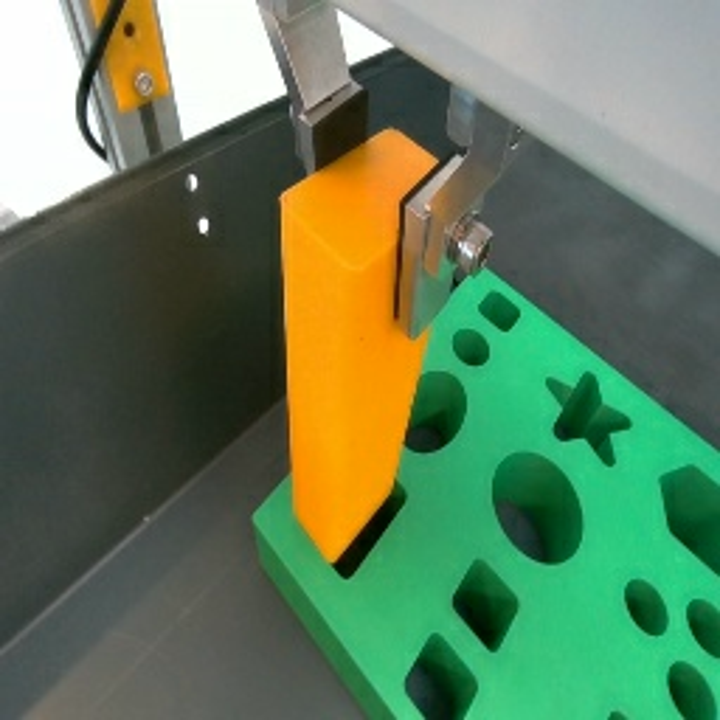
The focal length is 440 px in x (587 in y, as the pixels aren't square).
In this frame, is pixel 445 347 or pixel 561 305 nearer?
pixel 445 347

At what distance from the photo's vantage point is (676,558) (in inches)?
9.55

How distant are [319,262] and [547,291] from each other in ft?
1.001

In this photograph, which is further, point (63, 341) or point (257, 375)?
point (257, 375)

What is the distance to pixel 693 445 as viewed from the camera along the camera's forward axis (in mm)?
281

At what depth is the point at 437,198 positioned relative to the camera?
10.8cm

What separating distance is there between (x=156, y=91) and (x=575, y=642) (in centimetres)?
31.8

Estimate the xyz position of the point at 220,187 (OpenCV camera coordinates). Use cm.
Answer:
(-7.5, -7.4, 25.1)

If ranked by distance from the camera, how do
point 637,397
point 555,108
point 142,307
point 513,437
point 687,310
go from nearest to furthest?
point 555,108 → point 142,307 → point 513,437 → point 637,397 → point 687,310

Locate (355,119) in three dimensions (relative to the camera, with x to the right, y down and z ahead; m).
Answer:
(0.001, -0.053, 0.130)

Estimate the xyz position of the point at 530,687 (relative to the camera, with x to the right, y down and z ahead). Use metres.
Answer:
(0.084, 0.116, 0.205)

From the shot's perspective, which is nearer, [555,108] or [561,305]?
[555,108]

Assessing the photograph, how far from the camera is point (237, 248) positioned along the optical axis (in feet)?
0.889

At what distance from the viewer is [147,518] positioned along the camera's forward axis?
27.8 centimetres

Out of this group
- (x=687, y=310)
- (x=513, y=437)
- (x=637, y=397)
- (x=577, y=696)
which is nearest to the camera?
(x=577, y=696)

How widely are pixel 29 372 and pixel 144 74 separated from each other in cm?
13.5

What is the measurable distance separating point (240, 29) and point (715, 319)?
1.308 feet

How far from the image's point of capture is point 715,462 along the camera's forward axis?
0.276m

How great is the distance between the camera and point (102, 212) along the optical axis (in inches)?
8.35

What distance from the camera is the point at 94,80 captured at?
9.52 inches

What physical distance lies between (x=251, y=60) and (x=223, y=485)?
0.875 feet

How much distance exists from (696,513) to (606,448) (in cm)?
7.0

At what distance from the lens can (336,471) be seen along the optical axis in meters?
0.168
